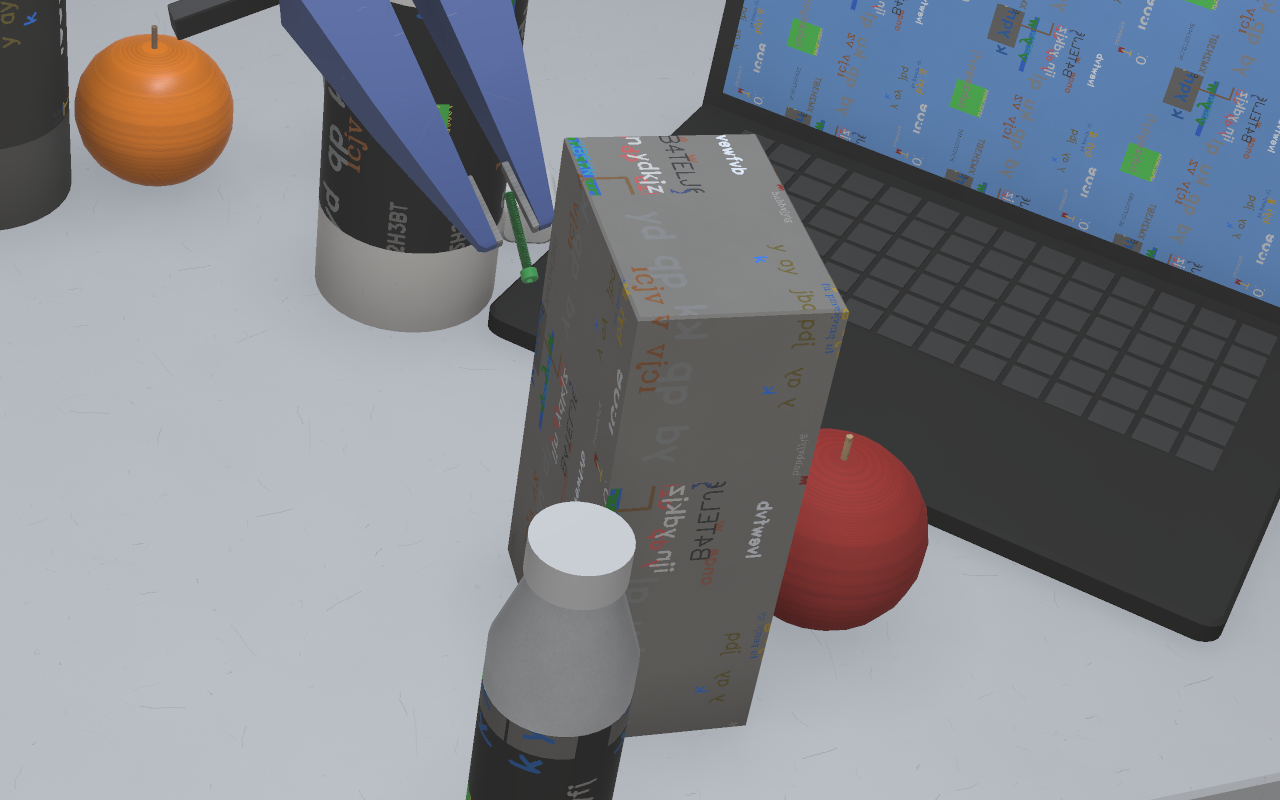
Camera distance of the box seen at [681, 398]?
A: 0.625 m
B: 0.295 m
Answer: A
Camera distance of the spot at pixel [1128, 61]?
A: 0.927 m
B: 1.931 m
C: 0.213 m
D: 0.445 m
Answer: A
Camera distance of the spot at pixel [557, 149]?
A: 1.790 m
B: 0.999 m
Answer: B
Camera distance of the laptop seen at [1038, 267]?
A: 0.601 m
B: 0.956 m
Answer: B
